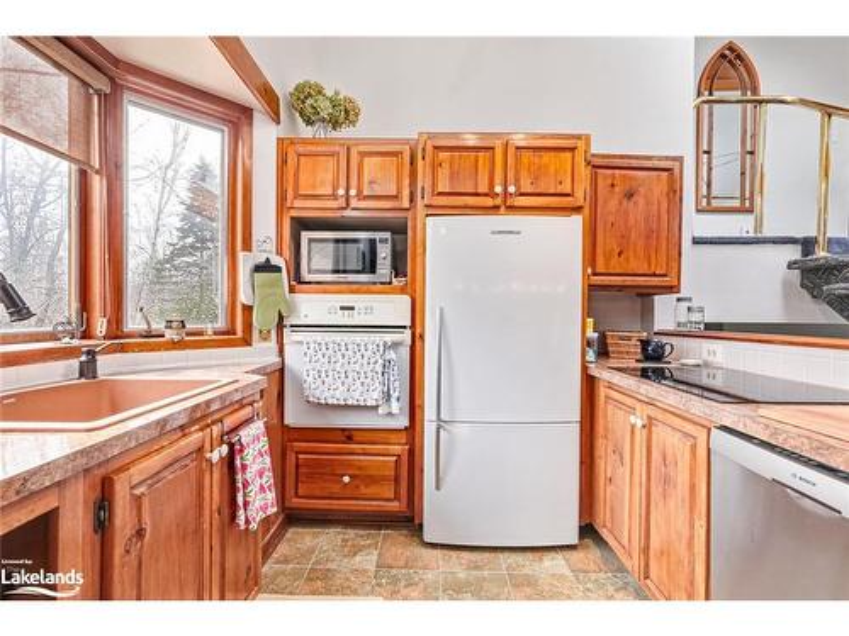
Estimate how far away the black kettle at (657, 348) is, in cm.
218.7
